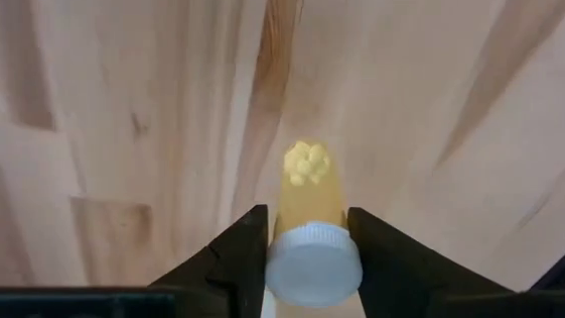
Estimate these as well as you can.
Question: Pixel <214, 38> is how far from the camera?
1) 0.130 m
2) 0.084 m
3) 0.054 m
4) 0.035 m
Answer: 1) 0.130 m

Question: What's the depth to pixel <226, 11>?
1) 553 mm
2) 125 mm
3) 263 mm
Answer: 2) 125 mm

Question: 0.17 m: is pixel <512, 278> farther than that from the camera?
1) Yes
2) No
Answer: 1) Yes

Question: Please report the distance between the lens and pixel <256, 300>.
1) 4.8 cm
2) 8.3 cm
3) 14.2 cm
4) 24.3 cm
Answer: 2) 8.3 cm

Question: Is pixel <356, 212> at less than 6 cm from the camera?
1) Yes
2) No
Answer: 2) No

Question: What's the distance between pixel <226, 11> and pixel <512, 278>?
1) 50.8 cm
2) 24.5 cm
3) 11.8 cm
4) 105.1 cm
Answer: 2) 24.5 cm

